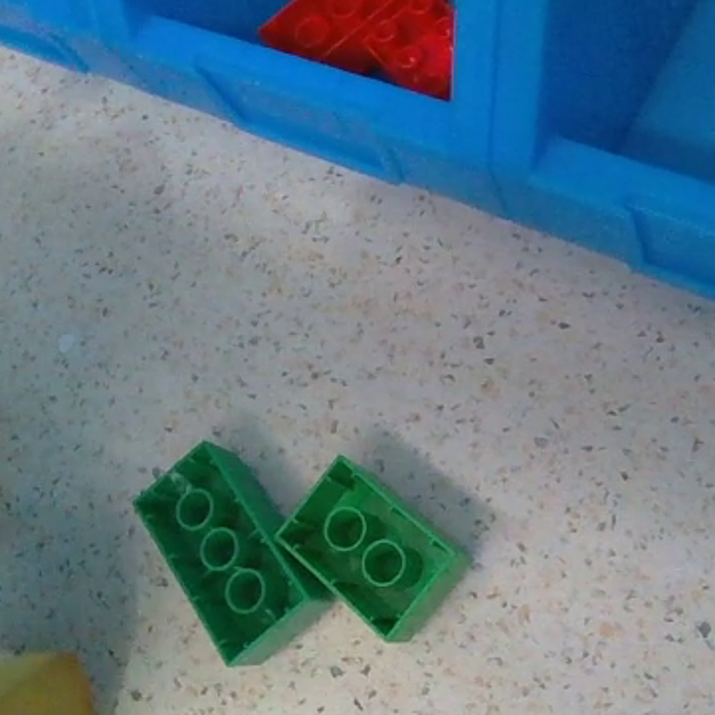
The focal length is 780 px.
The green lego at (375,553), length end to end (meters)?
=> 0.050 metres
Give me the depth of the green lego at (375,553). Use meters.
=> 0.226 metres
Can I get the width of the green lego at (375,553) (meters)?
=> 0.031 metres
